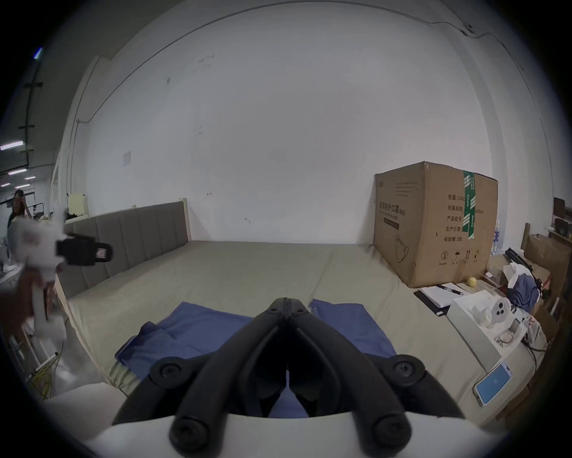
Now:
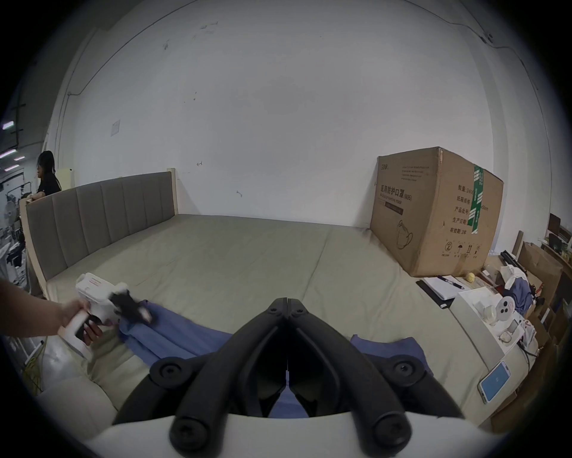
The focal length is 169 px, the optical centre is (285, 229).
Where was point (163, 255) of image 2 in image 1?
[179, 278]
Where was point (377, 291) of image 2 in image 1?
[373, 303]
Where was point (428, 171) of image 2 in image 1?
[417, 185]
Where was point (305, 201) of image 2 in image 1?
[309, 223]
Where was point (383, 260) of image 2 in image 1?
[383, 274]
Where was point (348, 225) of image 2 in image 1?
[351, 243]
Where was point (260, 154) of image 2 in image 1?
[264, 182]
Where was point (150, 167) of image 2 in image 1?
[163, 196]
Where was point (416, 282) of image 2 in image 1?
[414, 292]
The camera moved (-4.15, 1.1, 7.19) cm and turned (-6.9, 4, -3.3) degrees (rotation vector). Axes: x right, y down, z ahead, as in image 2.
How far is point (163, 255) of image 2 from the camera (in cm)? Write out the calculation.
Match in image 1: (179, 278)
Lens distortion: too large to triangulate
Depth: about 58.4 cm
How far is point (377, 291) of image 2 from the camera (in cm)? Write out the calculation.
Match in image 1: (373, 303)
Lens distortion: too large to triangulate
Depth: about 45.4 cm
